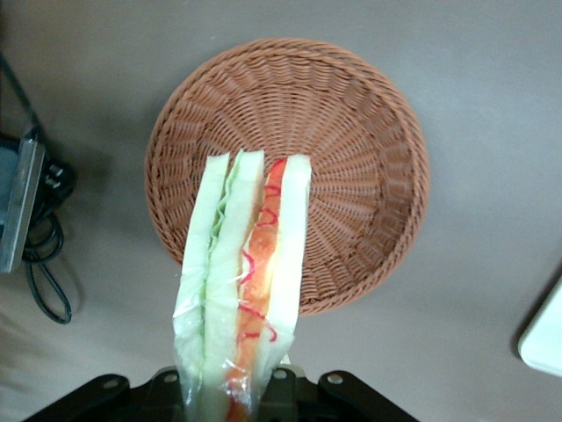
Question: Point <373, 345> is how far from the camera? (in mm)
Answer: 474 millimeters

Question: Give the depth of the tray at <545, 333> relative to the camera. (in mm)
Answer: 449 millimeters

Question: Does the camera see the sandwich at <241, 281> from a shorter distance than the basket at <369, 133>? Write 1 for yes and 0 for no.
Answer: 1

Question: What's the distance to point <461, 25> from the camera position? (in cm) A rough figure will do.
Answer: 35 centimeters

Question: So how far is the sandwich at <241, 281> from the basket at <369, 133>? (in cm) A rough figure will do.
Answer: 29 centimeters

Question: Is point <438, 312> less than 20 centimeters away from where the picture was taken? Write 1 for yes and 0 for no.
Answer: 0

